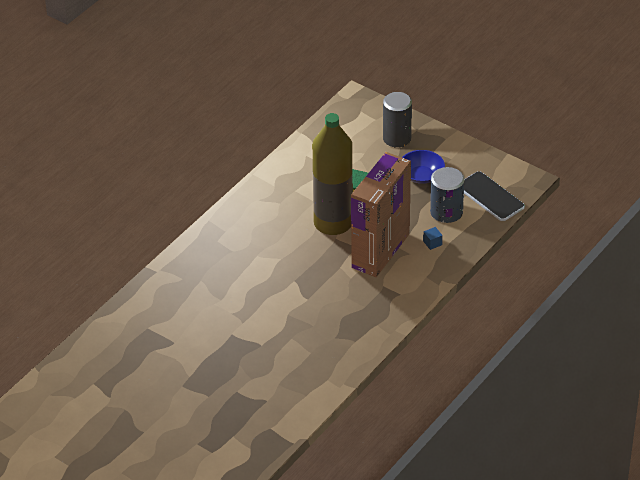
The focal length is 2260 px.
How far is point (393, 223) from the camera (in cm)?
493.2
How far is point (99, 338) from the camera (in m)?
4.83
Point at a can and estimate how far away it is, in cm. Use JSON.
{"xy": [397, 119], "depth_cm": 518.7}
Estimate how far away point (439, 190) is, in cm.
500.6
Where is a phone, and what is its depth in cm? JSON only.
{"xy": [492, 196], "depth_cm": 512.2}
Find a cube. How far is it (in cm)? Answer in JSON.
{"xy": [432, 238], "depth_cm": 499.6}
